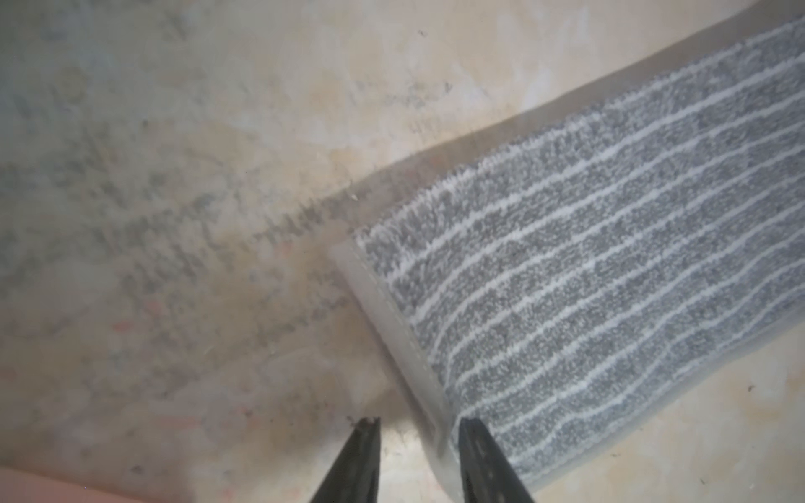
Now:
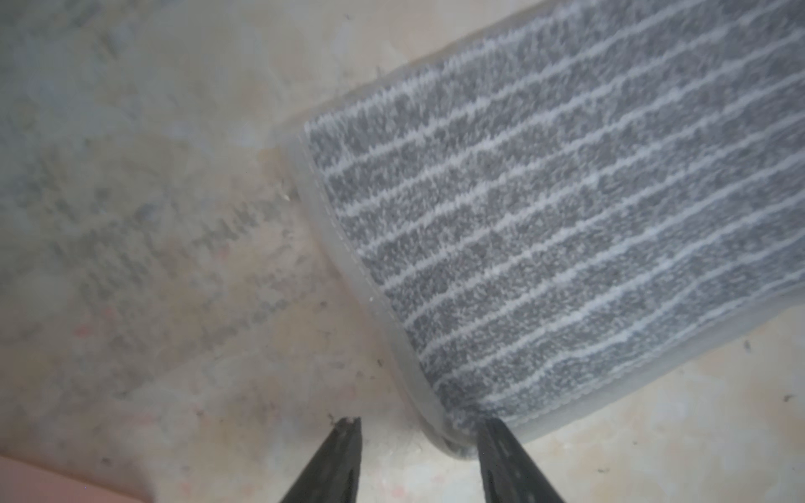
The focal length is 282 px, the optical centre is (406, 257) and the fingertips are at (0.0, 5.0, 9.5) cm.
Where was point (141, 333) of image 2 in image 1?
[190, 328]
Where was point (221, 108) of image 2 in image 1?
[293, 103]
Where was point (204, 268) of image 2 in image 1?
[264, 263]
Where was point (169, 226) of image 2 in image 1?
[230, 218]
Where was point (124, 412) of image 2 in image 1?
[163, 414]
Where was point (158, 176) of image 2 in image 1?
[222, 166]
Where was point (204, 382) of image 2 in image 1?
[255, 381]
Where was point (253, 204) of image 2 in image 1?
[320, 201]
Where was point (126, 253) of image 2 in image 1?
[180, 244]
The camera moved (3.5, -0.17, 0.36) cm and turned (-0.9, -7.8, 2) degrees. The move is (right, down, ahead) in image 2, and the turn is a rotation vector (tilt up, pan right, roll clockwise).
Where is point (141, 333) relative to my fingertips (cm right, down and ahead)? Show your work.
Same point in image 1: (190, 328)
Lens distortion: small
With the camera's turn undone = (190, 328) rotated by (0.9, 7.8, -2) degrees = (248, 324)
Disparity in x = 248 - 141 = 107 px
Pixels from centre = 248 - 406 = -158 px
Depth = (focal length * move right - pixels from centre * move ahead) / disparity = (282 * 3.5 - (-158) * 0.36) / 107 = (987 - (-56.88)) / 107 = 1043.88 / 107 = 9.8 cm
Right of the camera: about -9.3 cm
Down from the camera: about 2.4 cm
Offset = (right, down, depth) - fingertips = (-9.3, 2.4, 9.8) - (0.0, 5.0, 9.5) = (-9.3, -2.6, 0.3) cm
Would closing now pinch that exact spot? no
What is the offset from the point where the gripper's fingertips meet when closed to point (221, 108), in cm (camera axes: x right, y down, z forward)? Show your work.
Same point in image 1: (293, 103)
Lens distortion: small
With the camera's turn undone = (293, 103) rotated by (0.9, 7.8, -2) degrees = (330, 107)
Disparity in x = 330 - 221 = 109 px
Pixels from centre = 330 - 406 = -76 px
Depth = (focal length * move right - pixels from centre * move ahead) / disparity = (282 * 3.5 - (-76) * 0.36) / 109 = (987 - (-27.36)) / 109 = 1014.36 / 109 = 9.3 cm
Right of the camera: about -6.1 cm
Down from the camera: about -4.6 cm
Offset = (right, down, depth) - fingertips = (-6.1, -4.6, 9.3) - (0.0, 5.0, 9.5) = (-6.1, -9.6, -0.2) cm
Would closing now pinch that exact spot? no
